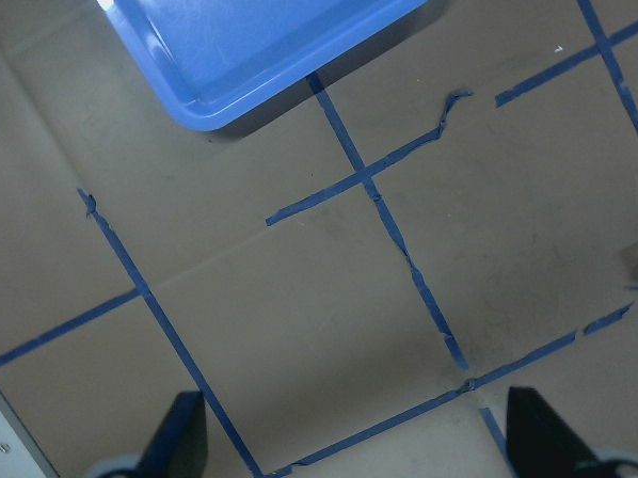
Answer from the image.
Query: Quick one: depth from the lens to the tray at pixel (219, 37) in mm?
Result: 441 mm
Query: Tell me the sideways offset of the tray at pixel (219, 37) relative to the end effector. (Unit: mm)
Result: 100 mm to the left
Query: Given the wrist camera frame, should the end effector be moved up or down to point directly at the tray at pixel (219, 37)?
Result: up
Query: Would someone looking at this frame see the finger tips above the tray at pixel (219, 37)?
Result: no
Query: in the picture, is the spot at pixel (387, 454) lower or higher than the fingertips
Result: lower
